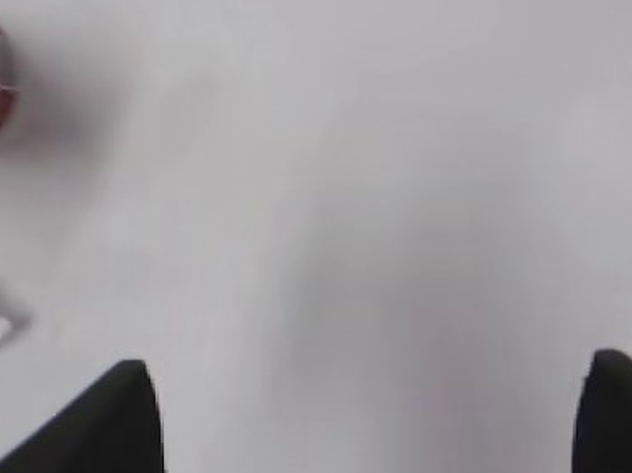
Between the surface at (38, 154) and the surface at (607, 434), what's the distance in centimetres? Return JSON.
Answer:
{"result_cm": 23.9}
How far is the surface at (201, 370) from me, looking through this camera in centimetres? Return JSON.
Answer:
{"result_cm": 31.6}
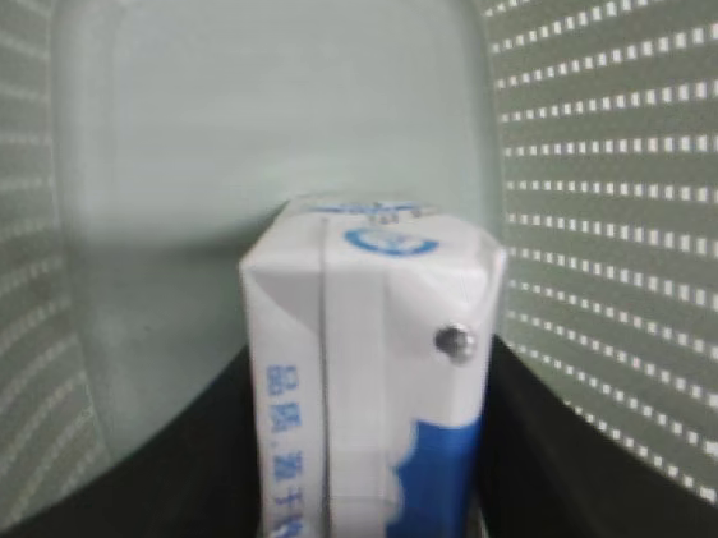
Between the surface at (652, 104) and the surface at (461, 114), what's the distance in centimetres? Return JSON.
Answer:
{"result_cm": 5.9}
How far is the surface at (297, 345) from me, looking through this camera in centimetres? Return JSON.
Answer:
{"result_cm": 8.7}
